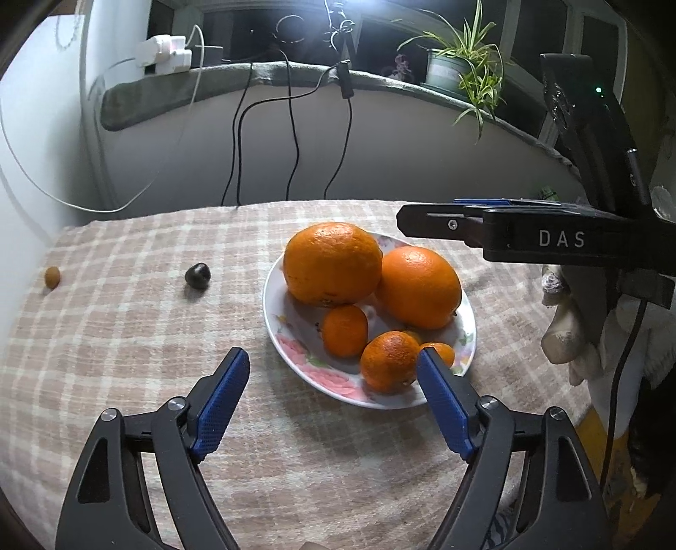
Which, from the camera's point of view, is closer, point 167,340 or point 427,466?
point 427,466

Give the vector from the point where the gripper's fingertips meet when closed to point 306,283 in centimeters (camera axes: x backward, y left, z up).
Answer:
(-4.5, 1.8, 3.3)

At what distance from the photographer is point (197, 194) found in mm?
427

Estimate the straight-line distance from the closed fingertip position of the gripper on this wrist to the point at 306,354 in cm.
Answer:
4.7

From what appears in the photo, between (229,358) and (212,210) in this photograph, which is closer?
(229,358)

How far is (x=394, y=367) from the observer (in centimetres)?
14.1

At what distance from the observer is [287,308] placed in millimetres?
196

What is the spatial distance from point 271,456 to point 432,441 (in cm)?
11.3

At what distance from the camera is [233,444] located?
0.137 meters

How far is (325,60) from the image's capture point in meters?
0.374

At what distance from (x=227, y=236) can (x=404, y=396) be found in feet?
0.811

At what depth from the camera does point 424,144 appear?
1.532 ft

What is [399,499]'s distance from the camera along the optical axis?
0.401 feet

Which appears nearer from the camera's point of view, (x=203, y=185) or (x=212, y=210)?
(x=212, y=210)

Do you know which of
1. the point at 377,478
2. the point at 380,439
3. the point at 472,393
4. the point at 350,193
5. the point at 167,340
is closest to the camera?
the point at 472,393

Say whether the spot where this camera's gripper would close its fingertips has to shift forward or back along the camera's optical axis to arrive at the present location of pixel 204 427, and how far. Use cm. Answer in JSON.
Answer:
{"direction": "back", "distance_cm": 6.5}

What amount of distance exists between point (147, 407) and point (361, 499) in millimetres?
160

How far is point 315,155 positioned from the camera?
443 mm

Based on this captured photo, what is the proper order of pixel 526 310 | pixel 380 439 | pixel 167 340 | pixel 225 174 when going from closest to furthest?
1. pixel 380 439
2. pixel 167 340
3. pixel 526 310
4. pixel 225 174

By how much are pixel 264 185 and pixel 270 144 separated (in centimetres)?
8.2

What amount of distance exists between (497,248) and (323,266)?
4.29 inches

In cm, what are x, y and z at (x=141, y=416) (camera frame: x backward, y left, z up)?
(-6.3, 6.7, -4.7)

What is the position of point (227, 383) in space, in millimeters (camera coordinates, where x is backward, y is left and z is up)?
(-90, 41, -40)

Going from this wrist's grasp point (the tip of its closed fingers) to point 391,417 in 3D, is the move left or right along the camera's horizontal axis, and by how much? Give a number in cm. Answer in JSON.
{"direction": "right", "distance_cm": 4.2}

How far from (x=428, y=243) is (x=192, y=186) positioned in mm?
418

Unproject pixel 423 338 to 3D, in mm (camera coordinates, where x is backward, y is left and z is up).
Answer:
(-195, -71, -45)

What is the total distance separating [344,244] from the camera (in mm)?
168
